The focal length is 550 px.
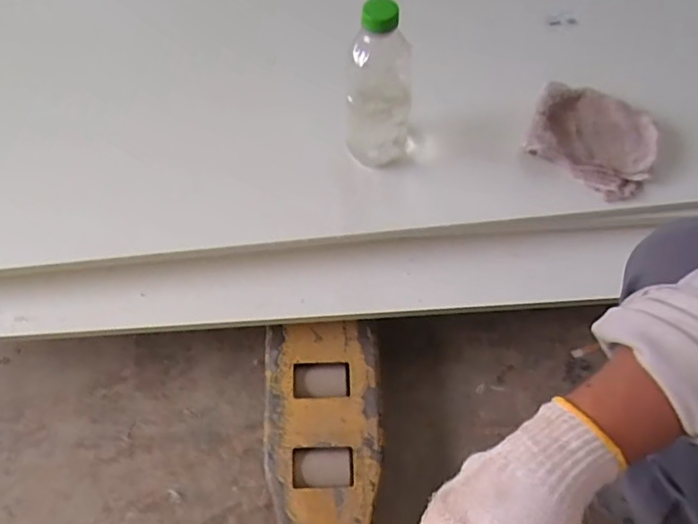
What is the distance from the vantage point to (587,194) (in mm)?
727

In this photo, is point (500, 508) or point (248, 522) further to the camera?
point (248, 522)

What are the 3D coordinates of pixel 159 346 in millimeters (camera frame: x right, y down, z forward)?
(-286, 127, 828)

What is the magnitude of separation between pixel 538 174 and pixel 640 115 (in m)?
0.17

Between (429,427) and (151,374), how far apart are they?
41.0 centimetres

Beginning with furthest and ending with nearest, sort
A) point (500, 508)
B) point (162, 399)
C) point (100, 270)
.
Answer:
point (162, 399)
point (100, 270)
point (500, 508)

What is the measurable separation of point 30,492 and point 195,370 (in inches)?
10.33

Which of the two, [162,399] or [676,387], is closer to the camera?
[676,387]

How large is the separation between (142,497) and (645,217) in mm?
760

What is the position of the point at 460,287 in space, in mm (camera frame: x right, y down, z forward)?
(141, 32, 704)

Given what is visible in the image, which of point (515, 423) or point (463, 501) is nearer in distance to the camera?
point (463, 501)

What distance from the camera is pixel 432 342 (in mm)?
828

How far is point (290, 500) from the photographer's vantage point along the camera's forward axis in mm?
660

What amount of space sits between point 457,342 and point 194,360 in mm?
390

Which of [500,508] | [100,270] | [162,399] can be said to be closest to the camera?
[500,508]

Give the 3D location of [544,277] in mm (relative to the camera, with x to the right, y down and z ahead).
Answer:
(251, 19, 716)

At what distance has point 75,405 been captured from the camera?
78.5 centimetres

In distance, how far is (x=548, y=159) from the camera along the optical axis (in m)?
0.73

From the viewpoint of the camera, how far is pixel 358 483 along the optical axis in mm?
668

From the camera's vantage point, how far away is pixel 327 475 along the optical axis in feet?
2.22

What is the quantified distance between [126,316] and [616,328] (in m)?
0.57

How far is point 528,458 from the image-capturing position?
1.068 ft

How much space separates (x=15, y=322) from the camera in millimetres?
708
